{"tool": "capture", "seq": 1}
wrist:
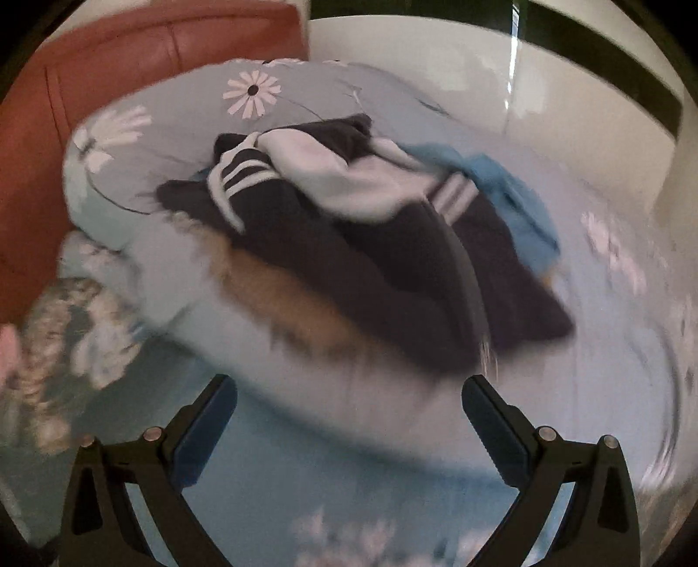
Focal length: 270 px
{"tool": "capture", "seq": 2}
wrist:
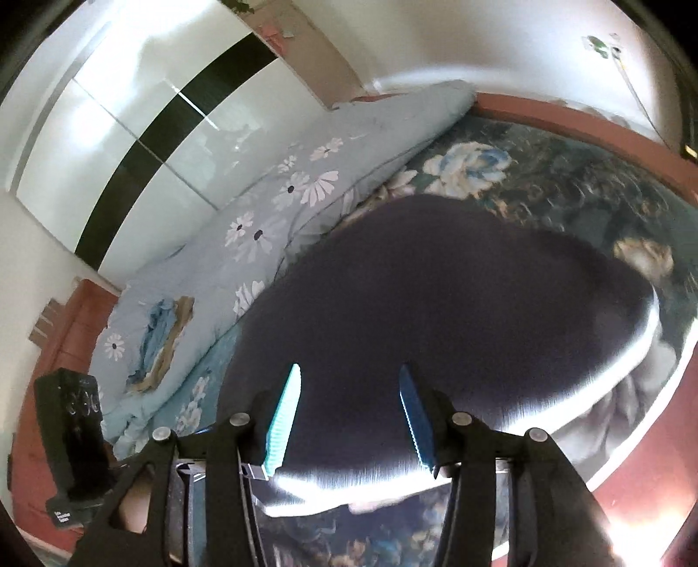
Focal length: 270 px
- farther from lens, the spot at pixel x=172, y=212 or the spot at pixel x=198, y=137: The spot at pixel x=172, y=212
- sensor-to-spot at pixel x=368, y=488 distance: 0.13 meters
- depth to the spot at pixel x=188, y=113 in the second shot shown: 1.21 meters
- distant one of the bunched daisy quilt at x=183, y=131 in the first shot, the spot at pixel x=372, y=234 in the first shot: The bunched daisy quilt at x=183, y=131 in the first shot
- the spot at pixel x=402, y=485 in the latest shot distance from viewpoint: 0.13 meters
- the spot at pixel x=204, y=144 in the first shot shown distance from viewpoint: 0.36 meters
